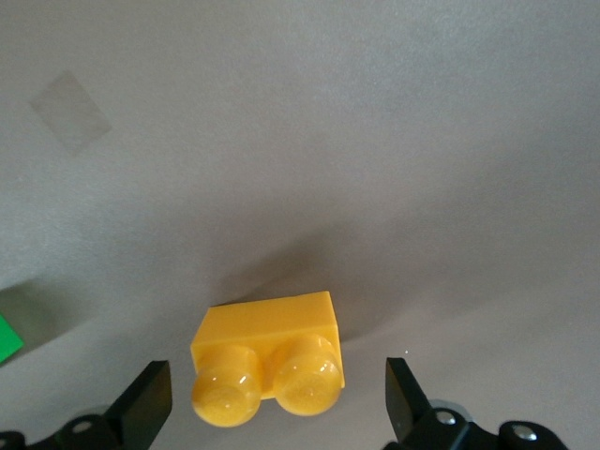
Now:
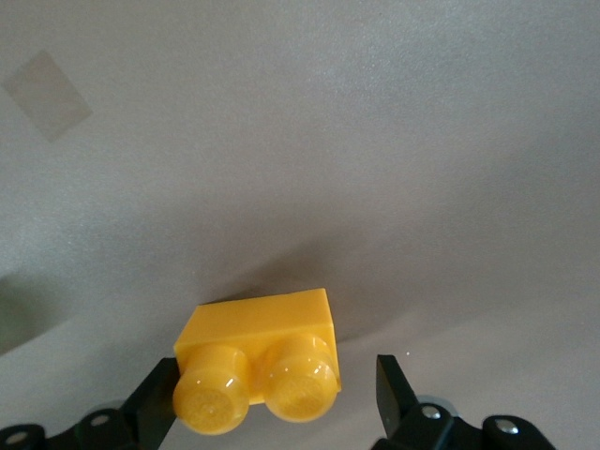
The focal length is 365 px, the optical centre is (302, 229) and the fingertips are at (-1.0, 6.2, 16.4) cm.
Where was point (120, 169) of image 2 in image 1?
[137, 180]
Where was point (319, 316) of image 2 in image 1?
[324, 318]
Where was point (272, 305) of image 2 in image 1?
[279, 307]
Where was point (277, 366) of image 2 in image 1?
[286, 364]
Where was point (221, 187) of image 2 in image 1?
[231, 195]
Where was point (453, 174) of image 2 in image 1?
[452, 170]
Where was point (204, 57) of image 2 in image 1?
[217, 76]
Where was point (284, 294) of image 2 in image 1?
[290, 297]
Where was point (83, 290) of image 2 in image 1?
[103, 293]
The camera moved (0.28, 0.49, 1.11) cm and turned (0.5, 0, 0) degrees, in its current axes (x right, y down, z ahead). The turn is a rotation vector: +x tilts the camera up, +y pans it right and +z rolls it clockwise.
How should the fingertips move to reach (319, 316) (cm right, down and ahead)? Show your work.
Same point in image 1: (324, 318)
Lens distortion: small
Without the rotation = (324, 318) rotated by (-0.5, 0, 0) degrees = (324, 321)
Shift in x = 324 - 319 = 5 px, too small to triangulate
Depth ~ 14.5 cm
Right of the camera = (x - centre x) * depth / focal length = (319 - 302) * 14.5 / 365 = 0.7 cm
Down from the camera = (y - centre y) * depth / focal length = (316 - 229) * 14.5 / 365 = 3.5 cm
Offset = (right, down, depth) - fingertips = (0.7, 3.5, 14.5) - (-1.0, 6.2, 16.4) = (1.7, -2.7, -1.9) cm
Between the fingers? no
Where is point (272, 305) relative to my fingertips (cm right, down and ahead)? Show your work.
Same point in image 1: (279, 307)
Lens distortion: small
Without the rotation = (279, 307) rotated by (-0.5, 0, 0) degrees = (279, 310)
Shift in x = 279 - 272 = 7 px, too small to triangulate
Depth ~ 16.1 cm
Right of the camera = (x - centre x) * depth / focal length = (272 - 302) * 16.1 / 365 = -1.3 cm
Down from the camera = (y - centre y) * depth / focal length = (305 - 229) * 16.1 / 365 = 3.4 cm
Offset = (right, down, depth) - fingertips = (-1.3, 3.4, 16.1) - (-1.0, 6.2, 16.4) = (-0.3, -2.8, -0.3) cm
Between the fingers? no
